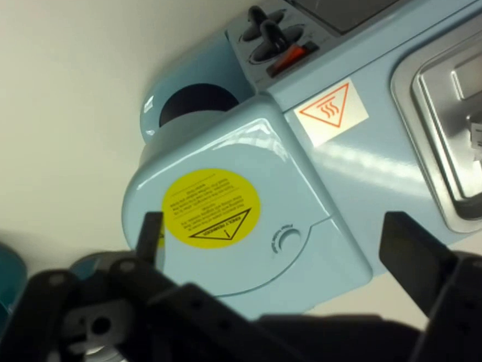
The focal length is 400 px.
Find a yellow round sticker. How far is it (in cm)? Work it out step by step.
Location: (211, 199)
Endpoints: (162, 208), (259, 208)
Apparent span = 259 − 162 = 97 px
Actual span ≈ 6.4 cm
Distance = focal length × actual span ÷ apparent span = 400 × 6.4 ÷ 97 = 26.4 cm
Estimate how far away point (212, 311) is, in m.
0.090
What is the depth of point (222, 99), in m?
0.393
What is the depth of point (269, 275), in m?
0.295
